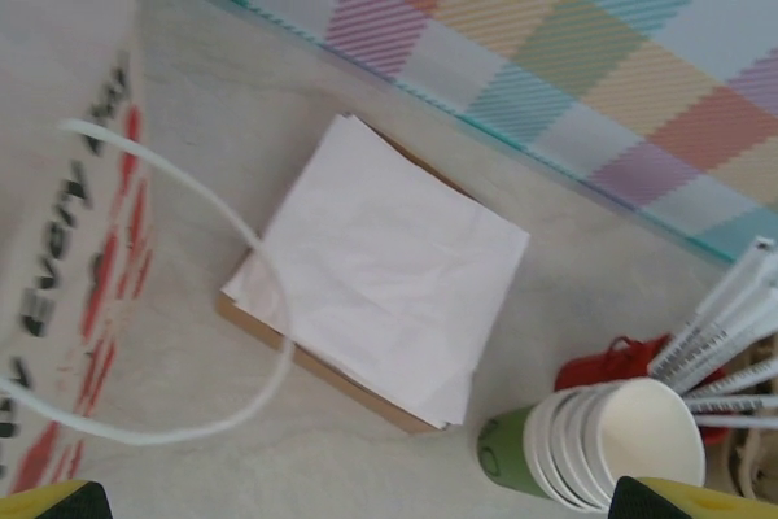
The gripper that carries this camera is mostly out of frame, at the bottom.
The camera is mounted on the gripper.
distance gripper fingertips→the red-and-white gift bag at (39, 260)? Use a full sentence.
Measured from the fingertips, the red-and-white gift bag at (39, 260) is 133 mm away.
